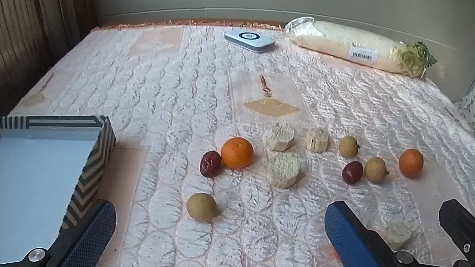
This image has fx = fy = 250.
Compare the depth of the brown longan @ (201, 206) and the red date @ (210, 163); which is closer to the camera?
Going with the brown longan.
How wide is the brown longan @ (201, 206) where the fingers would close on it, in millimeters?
Around 25mm, I'd say.
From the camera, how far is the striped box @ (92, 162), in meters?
It's 0.213m away.
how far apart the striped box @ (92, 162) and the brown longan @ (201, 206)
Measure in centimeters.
10.9cm or so.
